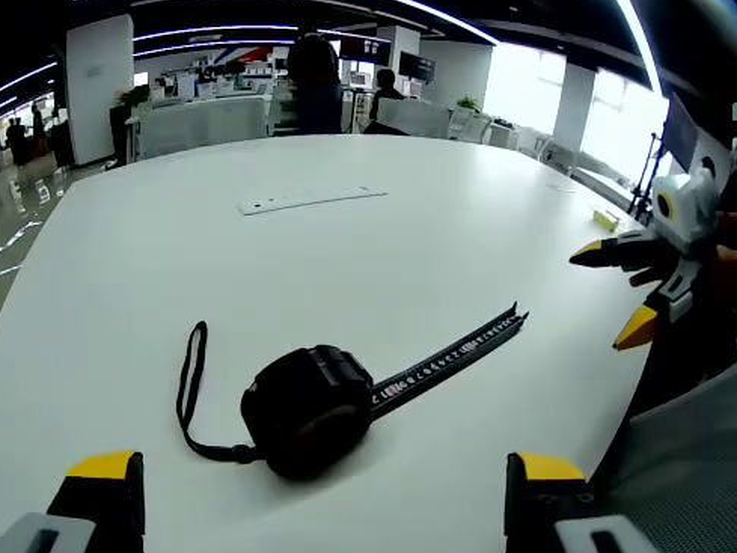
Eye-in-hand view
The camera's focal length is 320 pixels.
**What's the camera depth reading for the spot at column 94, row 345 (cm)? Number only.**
23.5

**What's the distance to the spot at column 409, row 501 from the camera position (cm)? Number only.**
18.4

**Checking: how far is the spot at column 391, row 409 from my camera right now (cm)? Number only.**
24.6

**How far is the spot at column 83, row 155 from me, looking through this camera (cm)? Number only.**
303.1

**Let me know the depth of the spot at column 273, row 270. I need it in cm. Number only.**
38.0

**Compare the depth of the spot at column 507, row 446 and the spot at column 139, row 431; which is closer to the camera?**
spot at column 139, row 431

